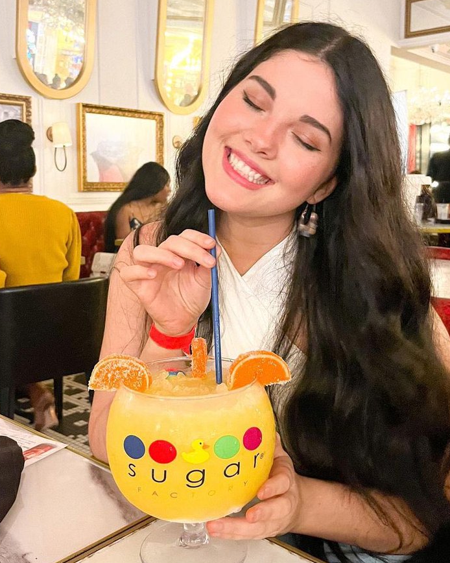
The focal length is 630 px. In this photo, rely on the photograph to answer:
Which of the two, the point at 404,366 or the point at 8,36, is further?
the point at 8,36

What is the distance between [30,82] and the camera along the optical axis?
14.9 ft

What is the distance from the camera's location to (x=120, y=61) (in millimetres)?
5273

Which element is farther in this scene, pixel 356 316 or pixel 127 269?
pixel 356 316

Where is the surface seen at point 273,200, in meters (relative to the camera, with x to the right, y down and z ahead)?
(0.08, -0.13, 1.02)

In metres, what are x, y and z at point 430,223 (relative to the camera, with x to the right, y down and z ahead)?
(2.21, -0.63, 6.69)

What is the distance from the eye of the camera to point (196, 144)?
131 centimetres

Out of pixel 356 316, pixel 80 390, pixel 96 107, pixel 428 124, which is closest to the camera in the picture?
pixel 356 316

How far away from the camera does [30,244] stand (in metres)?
3.15

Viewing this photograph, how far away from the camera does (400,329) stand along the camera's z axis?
1.02 meters

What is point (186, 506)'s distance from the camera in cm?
64

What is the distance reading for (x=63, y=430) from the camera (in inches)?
128

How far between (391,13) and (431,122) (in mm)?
6332

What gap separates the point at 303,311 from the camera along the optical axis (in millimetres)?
1102

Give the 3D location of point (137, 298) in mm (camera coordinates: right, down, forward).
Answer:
(-157, 29, 1128)

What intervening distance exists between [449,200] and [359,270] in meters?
9.26

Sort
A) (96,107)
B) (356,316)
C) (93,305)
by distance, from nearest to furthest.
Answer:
(356,316) → (93,305) → (96,107)

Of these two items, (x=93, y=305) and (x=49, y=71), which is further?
(x=49, y=71)

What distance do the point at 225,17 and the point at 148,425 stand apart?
6.14m

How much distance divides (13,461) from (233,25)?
611cm

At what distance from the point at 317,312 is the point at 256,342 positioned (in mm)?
152

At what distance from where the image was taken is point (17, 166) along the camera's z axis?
308cm

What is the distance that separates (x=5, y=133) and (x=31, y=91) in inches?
64.8
